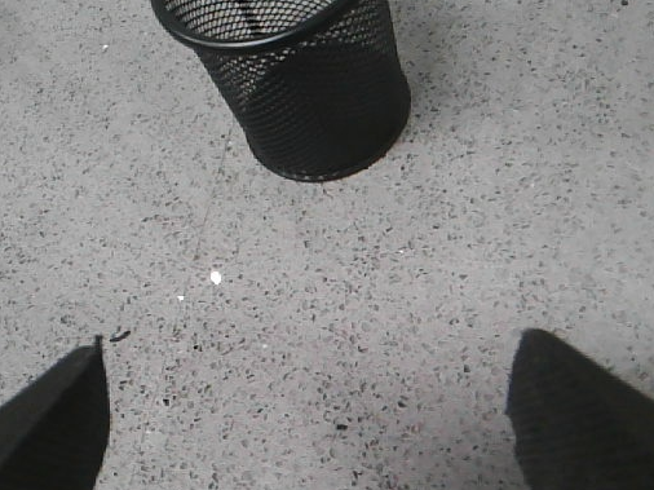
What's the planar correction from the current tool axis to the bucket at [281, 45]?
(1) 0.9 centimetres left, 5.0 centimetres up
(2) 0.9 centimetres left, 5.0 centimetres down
(1) 0.9 centimetres left, 5.0 centimetres up
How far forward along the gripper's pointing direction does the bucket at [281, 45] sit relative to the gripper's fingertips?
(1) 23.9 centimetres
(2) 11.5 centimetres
(2) 11.5 centimetres
